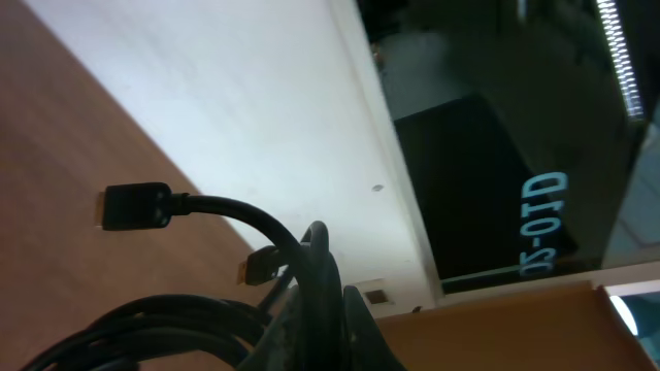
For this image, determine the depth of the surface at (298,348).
6.6 centimeters
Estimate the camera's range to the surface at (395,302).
98.7 centimeters
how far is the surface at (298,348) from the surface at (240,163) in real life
57.2 centimeters
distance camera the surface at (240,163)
61.1 centimeters
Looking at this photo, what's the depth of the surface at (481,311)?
96.7 centimeters
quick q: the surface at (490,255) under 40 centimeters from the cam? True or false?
false
